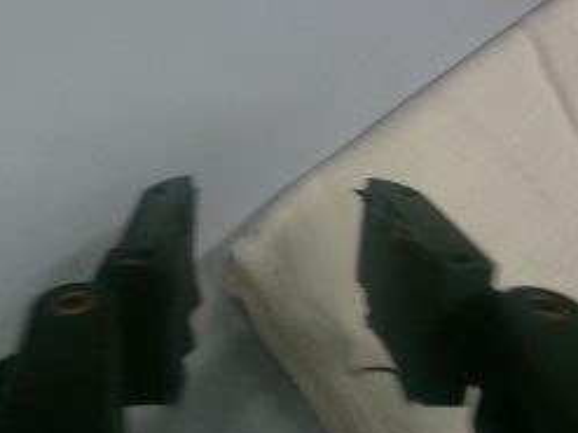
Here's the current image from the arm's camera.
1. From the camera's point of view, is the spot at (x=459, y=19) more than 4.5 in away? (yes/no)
Yes.
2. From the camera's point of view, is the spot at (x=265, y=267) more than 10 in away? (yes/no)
No.
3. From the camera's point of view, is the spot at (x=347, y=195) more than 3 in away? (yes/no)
Yes.
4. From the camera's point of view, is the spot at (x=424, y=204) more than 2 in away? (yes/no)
Yes.
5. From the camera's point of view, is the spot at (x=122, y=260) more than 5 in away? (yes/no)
No.
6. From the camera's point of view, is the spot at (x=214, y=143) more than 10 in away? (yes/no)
No.
